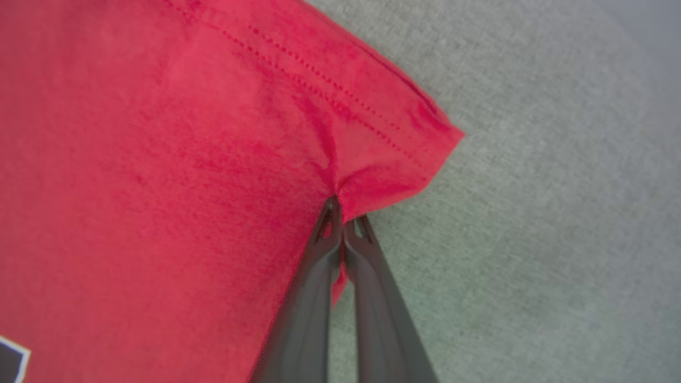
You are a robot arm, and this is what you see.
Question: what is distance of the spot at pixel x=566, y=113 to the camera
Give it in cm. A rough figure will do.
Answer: Close to 9 centimeters.

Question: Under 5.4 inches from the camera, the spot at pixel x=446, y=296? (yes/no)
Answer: yes

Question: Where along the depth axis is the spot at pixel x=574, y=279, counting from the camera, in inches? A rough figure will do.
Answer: The camera is 4 inches from the spot at pixel x=574, y=279.

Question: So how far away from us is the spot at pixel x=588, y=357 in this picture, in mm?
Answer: Roughly 117 millimeters from the viewpoint.

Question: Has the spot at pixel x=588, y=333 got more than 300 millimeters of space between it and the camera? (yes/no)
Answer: no

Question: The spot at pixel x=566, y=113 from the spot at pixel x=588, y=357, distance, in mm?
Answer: Somewhere around 120 millimeters.

